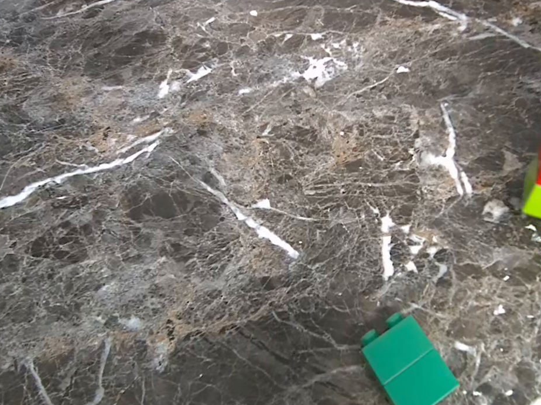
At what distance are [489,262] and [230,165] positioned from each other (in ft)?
0.574

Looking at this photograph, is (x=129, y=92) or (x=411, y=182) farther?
(x=129, y=92)

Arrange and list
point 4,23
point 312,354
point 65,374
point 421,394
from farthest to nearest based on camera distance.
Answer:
point 4,23 > point 65,374 > point 312,354 > point 421,394

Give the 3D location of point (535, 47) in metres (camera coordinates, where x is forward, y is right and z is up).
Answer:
(0.276, 0.199, 0.109)

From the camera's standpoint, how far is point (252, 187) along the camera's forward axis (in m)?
0.265

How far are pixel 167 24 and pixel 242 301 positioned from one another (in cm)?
24.2

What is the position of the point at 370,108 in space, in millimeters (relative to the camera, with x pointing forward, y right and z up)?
(277, 72, 62)

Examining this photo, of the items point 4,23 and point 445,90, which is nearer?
point 445,90

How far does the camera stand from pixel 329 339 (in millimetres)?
208

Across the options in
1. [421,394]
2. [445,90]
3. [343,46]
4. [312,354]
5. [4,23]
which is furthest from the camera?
[4,23]

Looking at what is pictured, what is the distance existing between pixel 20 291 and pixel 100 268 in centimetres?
4.8

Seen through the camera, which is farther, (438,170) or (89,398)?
(438,170)

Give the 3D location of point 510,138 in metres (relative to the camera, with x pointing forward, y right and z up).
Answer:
(0.244, 0.160, 0.040)

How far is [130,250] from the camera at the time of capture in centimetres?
26.0

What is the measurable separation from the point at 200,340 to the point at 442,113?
8.23 inches

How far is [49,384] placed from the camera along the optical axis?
0.754 ft

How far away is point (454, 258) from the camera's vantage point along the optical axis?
21.4 centimetres

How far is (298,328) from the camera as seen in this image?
0.215m

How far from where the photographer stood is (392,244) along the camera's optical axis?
8.92 inches

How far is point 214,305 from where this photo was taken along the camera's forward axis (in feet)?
0.759

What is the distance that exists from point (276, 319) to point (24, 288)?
15.6 cm

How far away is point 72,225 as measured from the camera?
10.93 inches

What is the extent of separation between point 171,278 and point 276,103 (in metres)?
0.136
